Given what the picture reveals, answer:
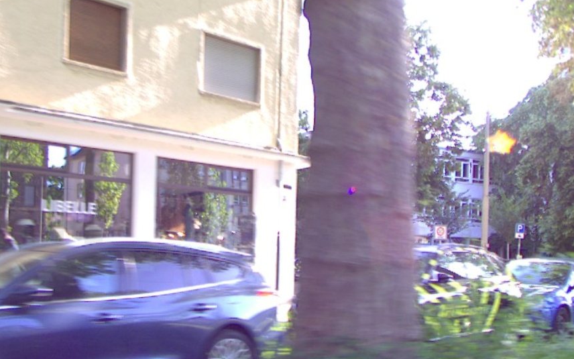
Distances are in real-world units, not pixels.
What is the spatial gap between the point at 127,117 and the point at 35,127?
2275mm

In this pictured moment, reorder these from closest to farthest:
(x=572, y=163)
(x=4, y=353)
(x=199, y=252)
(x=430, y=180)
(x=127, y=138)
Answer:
(x=4, y=353) → (x=199, y=252) → (x=127, y=138) → (x=430, y=180) → (x=572, y=163)

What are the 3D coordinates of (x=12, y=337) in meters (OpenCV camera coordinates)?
(-2.00, 1.09, 4.58)

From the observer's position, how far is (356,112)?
4.21m

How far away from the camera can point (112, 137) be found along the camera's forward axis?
14.8m

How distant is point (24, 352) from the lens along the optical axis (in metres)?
4.62

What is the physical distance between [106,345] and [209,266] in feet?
4.54

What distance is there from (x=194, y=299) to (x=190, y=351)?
447 mm

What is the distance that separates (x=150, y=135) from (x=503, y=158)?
177 feet

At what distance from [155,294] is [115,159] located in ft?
49.7

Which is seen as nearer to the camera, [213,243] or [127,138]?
[213,243]

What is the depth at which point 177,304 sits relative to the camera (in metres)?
5.69

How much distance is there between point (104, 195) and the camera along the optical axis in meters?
24.3

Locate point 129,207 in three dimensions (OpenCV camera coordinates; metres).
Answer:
(-3.70, 0.61, 15.33)

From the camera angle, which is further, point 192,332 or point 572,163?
point 572,163

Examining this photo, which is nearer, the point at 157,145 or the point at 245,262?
the point at 245,262

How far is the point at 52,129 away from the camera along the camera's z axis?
13.7 meters

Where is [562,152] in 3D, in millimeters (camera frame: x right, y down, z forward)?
(17228, -1487, 44804)

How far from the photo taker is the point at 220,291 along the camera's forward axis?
618 cm

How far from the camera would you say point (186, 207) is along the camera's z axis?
16.6 metres

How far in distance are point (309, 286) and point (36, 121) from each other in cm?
1088

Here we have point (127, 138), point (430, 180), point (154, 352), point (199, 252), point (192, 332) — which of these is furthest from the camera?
point (430, 180)

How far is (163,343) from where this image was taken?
5560 mm
